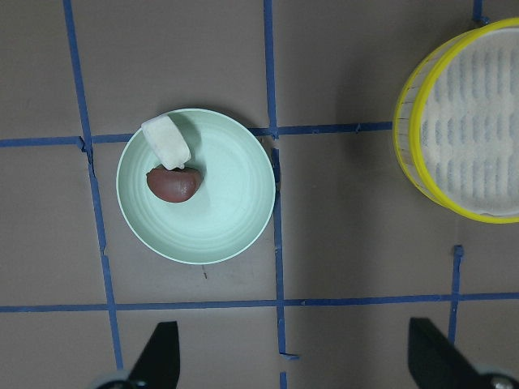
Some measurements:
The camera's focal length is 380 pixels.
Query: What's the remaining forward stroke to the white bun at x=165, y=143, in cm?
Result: Approximately 28.9cm
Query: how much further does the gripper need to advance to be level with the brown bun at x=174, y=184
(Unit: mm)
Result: Approximately 297mm
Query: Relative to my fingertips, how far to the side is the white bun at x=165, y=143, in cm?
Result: Left: 12.6cm
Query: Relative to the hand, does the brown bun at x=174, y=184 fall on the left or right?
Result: Left
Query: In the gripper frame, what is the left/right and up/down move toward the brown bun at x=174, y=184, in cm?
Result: Left: 11.9cm, up: 3.8cm
